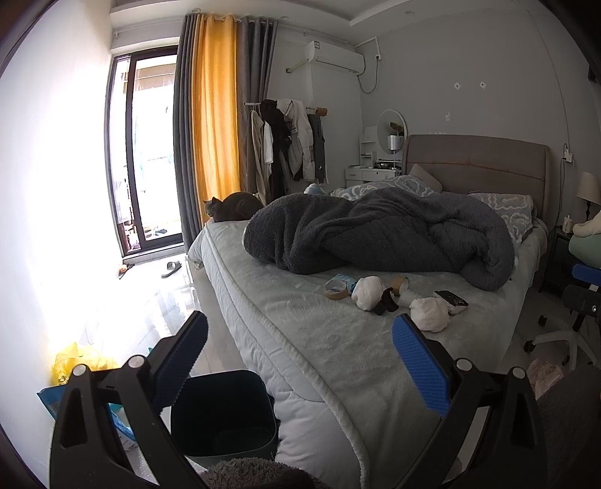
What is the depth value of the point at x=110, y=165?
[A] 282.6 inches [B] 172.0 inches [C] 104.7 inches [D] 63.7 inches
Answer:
D
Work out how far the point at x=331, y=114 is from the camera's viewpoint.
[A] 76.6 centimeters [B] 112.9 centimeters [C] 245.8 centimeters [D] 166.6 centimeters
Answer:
C
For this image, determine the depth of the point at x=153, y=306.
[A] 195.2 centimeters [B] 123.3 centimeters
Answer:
B
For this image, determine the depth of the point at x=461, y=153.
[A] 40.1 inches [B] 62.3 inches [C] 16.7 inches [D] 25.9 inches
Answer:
B
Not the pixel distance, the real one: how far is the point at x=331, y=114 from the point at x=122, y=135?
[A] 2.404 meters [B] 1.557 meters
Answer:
A
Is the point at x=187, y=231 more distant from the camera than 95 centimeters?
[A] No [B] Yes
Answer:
B
